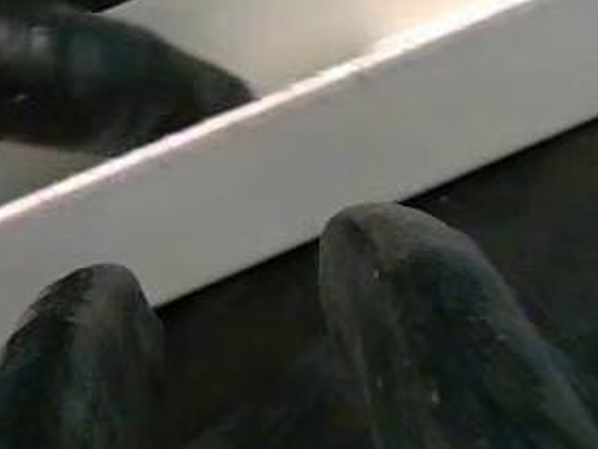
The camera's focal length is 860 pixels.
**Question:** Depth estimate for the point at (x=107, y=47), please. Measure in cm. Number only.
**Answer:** 14.4

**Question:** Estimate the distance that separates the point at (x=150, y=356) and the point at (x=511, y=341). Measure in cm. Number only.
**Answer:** 3.5

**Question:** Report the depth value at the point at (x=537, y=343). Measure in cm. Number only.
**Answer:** 7.2

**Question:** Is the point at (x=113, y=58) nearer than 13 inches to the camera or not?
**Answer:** yes

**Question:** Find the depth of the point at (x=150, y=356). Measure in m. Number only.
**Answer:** 0.086

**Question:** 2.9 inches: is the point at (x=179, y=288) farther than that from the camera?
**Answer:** yes

